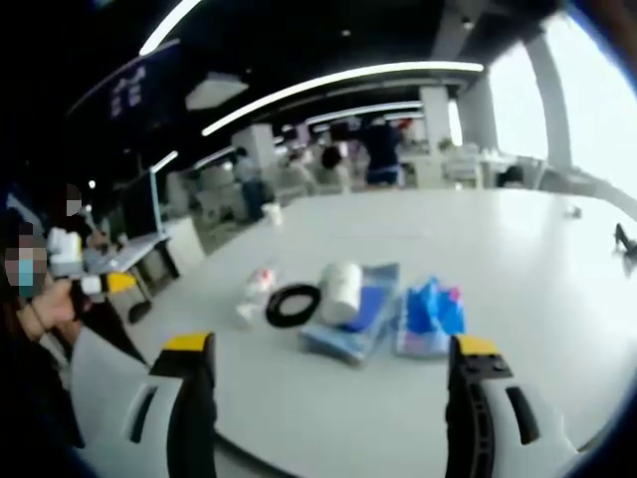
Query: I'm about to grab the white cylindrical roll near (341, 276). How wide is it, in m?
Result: around 0.054 meters
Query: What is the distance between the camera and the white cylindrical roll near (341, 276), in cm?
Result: around 31.8 centimeters
